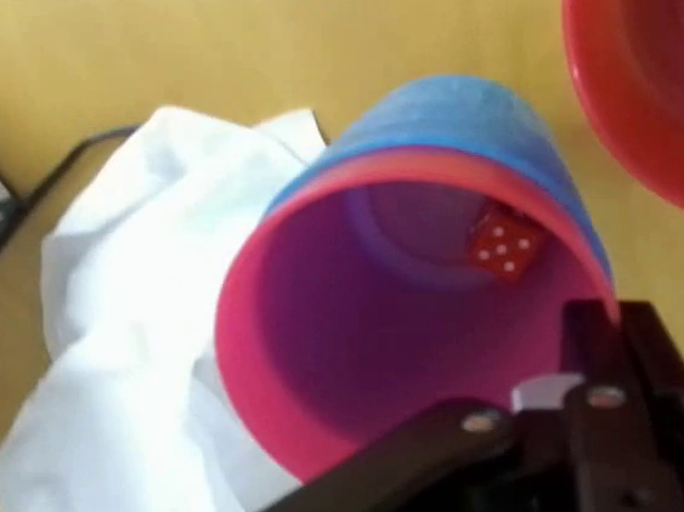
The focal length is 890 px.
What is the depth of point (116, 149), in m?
0.302
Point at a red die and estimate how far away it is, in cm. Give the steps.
Pixel: (509, 238)
Edges: (474, 226), (534, 259)
Size in pixels = √((534 - 474)² + (259 - 226)²) = 68 px
True size ≈ 1.9 cm
Distance = focal length · true size / size in pixels = 890 · 1.9 / 68 = 24.9 cm
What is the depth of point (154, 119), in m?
0.289
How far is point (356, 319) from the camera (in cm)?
22.5
